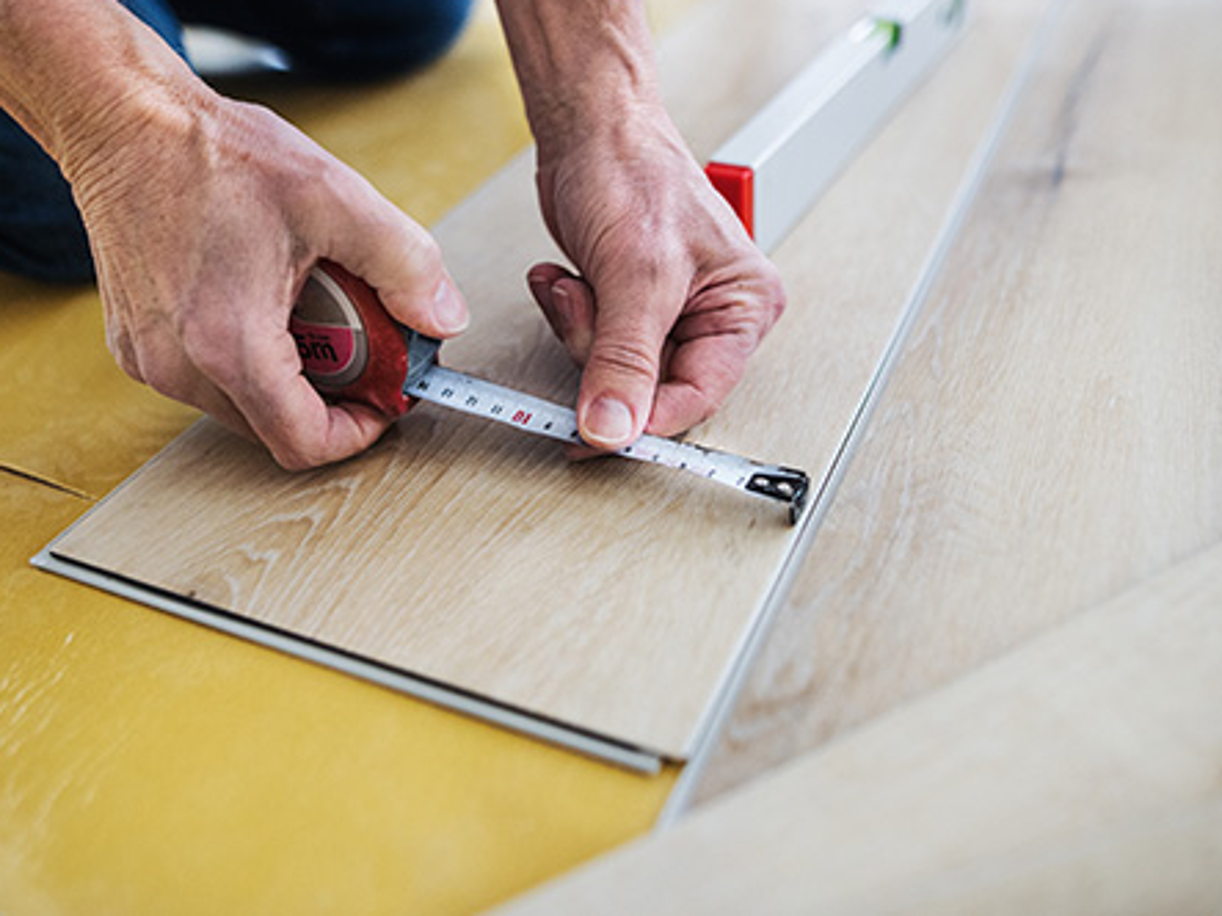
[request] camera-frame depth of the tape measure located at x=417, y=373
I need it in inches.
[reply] Its depth is about 21.0 in.
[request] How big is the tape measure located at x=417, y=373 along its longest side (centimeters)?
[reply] Estimated 19.5 cm.
